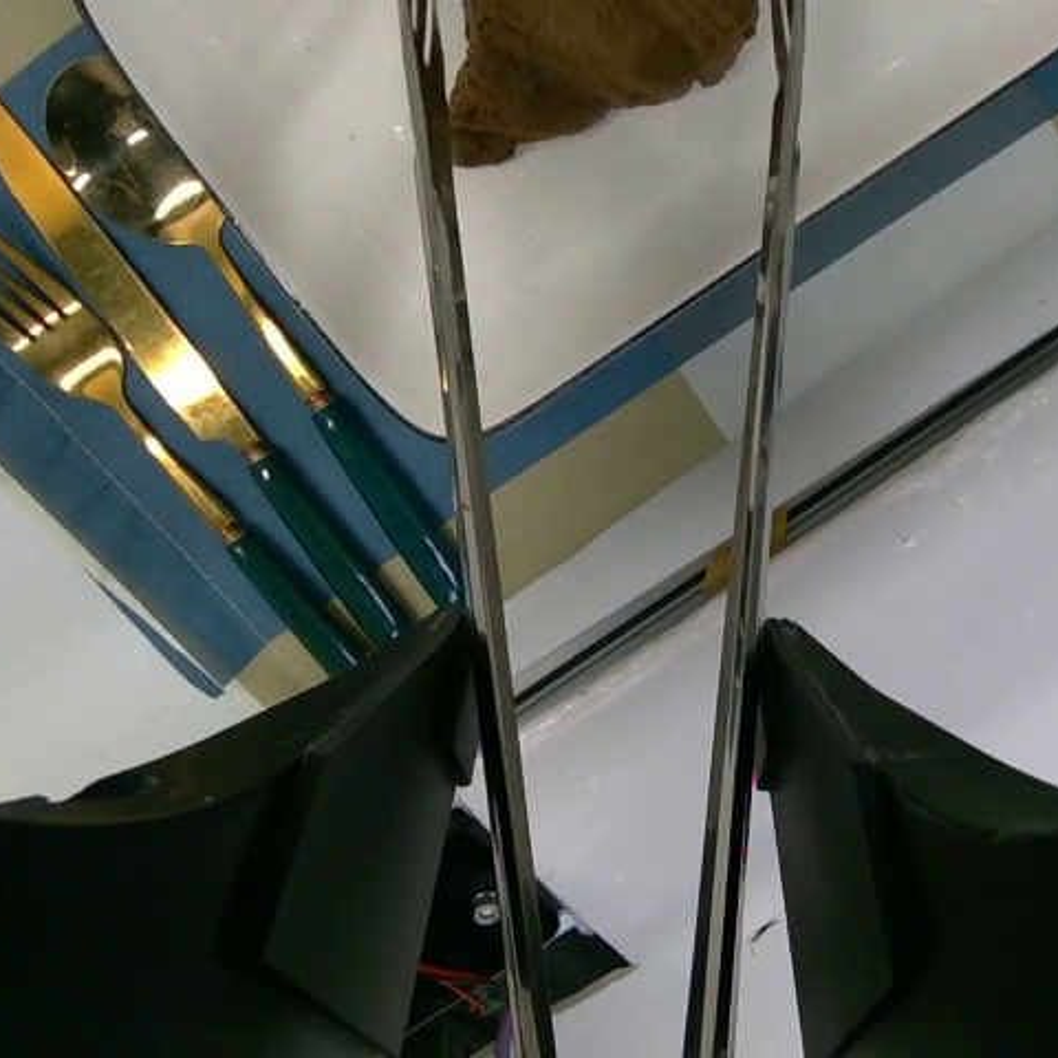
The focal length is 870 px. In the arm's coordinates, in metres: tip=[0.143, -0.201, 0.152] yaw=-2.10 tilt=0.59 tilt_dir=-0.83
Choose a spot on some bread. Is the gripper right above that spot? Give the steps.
Bread: pixel (549, 67)
Spot straight below the gripper: (545, 454)
Offset right in the image ≈ 0.001 m
Offset up in the image ≈ 0.106 m
Image right, in the arm's axes = (cos(yaw), sin(yaw)) = (cos(-2.10), sin(-2.10)) = (-0.505, -0.863)
Image up, in the arm's axes = (-sin(yaw), cos(yaw)) = (0.863, -0.505)
Move = offset right × image right + offset up × image up = 0.001 × (-0.505, -0.863) + 0.106 × (0.863, -0.505) = (0.091, -0.054) m
New position = tip + move = (0.143, -0.201) + (0.091, -0.054) = (0.234, -0.255) m
Distance to move = √(0.091² + (-0.054)²) = 0.106 m
Lined up (within 0.02 m)? 0.106 ≥ 0.02, so no
